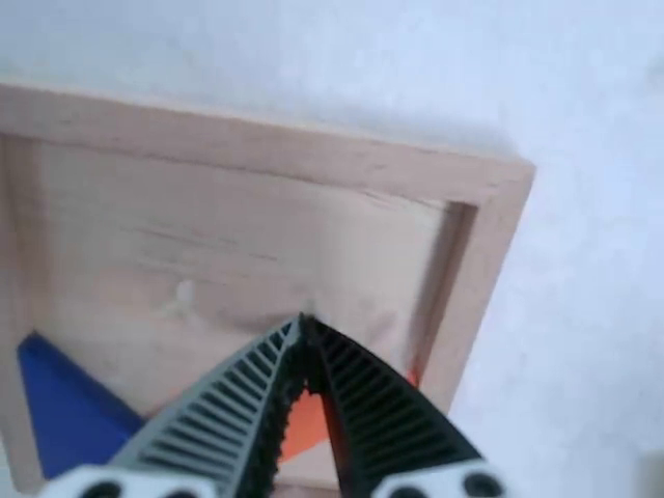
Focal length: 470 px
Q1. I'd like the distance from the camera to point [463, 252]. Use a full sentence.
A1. Seen from the camera, point [463, 252] lies at a depth of 3.9 in.

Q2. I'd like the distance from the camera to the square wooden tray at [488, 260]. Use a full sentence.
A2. Seen from the camera, the square wooden tray at [488, 260] lies at a depth of 4.0 in.

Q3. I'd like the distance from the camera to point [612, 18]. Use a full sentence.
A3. Seen from the camera, point [612, 18] lies at a depth of 3.1 in.

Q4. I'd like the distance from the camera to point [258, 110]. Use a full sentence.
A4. Seen from the camera, point [258, 110] lies at a depth of 3.4 in.

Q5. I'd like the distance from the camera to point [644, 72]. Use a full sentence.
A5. Seen from the camera, point [644, 72] lies at a depth of 3.3 in.

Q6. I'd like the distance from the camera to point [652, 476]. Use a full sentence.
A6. Seen from the camera, point [652, 476] lies at a depth of 5.5 in.

